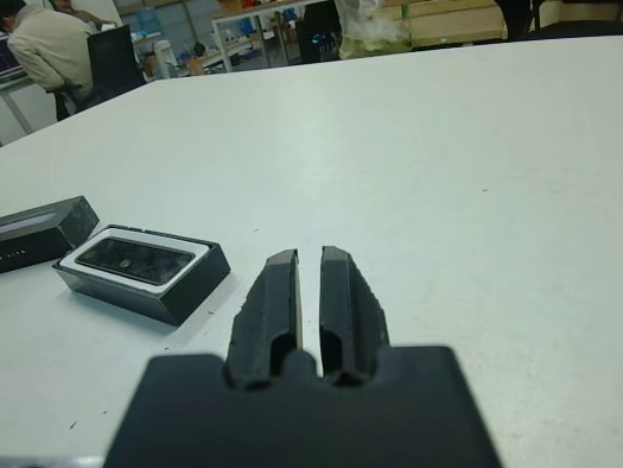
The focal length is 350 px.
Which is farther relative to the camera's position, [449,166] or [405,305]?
[449,166]

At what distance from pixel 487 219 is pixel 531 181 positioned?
0.051 m

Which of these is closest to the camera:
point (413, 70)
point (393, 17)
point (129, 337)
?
point (129, 337)

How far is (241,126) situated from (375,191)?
0.266 metres

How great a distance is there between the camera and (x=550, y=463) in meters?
0.101

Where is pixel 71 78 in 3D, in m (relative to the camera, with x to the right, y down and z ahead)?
(-1.286, -0.827, 1.964)

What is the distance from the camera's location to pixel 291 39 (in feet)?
12.557

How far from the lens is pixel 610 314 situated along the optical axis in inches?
5.53

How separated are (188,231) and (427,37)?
2400mm

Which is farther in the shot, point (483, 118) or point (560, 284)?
point (483, 118)

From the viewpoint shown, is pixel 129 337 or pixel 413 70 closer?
pixel 129 337

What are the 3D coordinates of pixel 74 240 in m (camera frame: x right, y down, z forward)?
(-0.190, 0.005, 0.281)

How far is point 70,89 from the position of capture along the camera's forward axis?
6.500 feet

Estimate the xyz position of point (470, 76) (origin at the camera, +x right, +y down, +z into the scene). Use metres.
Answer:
(0.186, -0.182, 0.433)

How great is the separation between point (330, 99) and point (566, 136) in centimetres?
28.5

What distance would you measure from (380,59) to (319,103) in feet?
0.622

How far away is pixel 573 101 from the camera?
0.319 meters

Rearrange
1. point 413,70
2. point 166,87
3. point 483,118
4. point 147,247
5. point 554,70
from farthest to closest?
point 166,87, point 413,70, point 554,70, point 483,118, point 147,247

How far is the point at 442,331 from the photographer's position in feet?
0.491

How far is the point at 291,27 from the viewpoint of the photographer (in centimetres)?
377.6

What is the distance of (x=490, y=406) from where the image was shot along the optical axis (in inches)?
4.69

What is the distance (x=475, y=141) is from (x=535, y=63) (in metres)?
0.217

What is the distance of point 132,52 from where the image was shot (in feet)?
7.199
